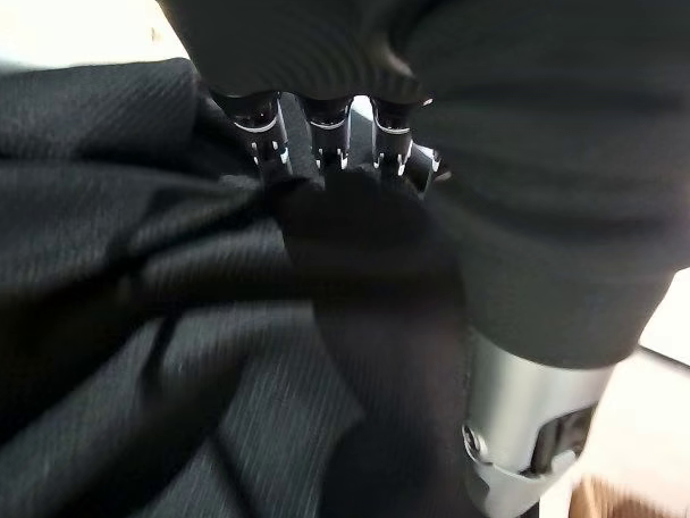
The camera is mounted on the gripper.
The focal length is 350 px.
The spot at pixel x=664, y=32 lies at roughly 3.6 centimeters from the camera.
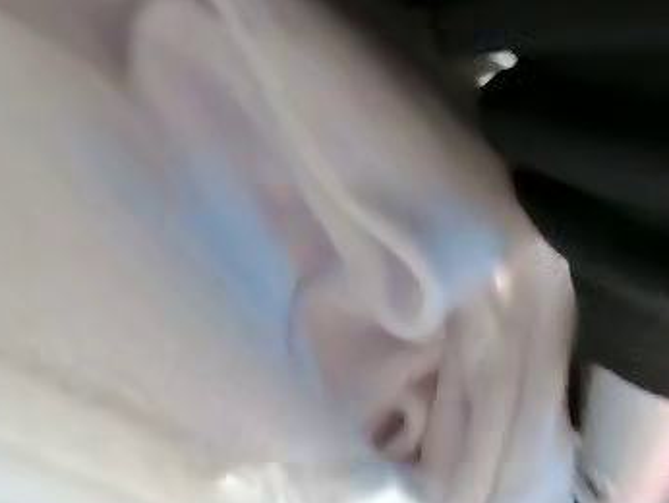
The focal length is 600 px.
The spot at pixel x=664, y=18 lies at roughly 4.5 centimeters from the camera.
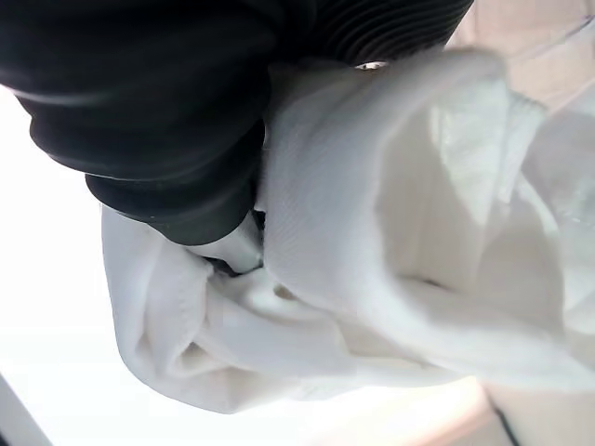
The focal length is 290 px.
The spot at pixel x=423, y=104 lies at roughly 6.2 centimeters from the camera.
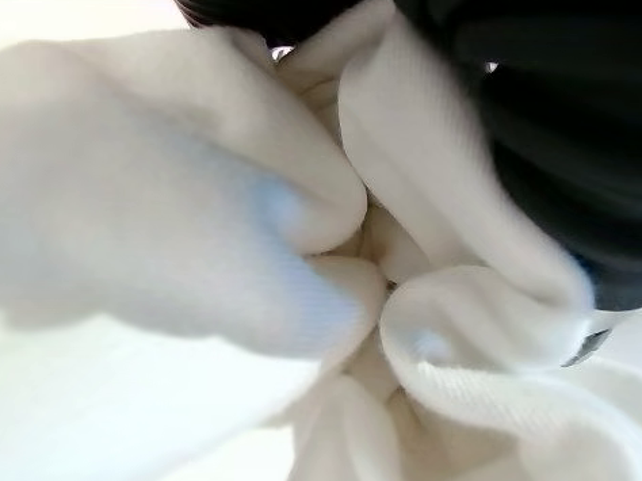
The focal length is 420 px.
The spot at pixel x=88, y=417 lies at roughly 8.1 centimeters from the camera.
